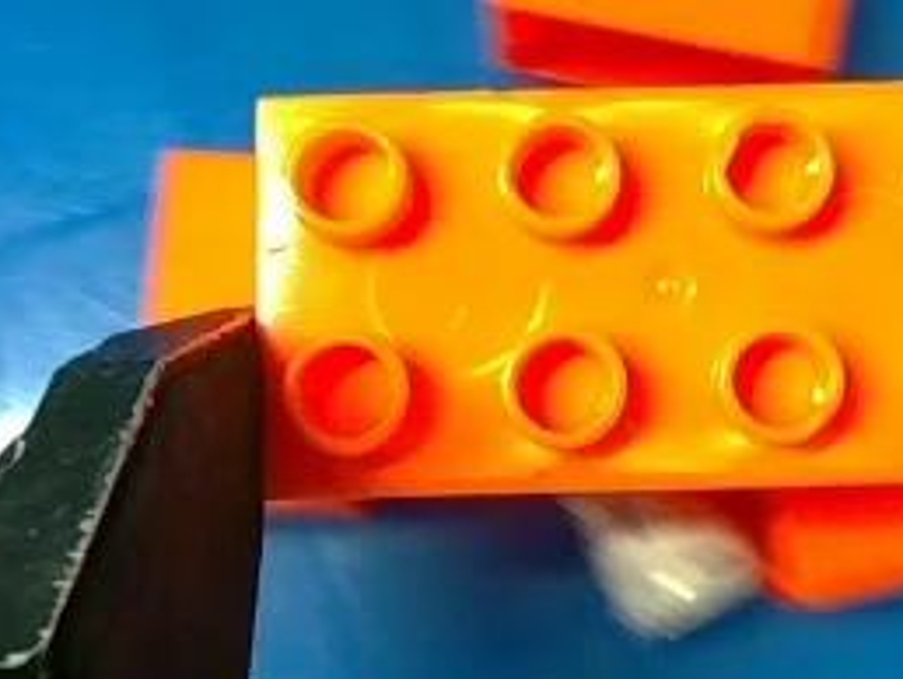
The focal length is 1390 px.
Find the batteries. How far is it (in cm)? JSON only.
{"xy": [659, 565], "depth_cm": 11.1}
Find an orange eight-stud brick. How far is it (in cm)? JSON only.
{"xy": [673, 288], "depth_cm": 10.0}
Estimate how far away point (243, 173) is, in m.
0.113
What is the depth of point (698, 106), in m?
0.100
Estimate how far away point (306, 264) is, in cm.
9.9
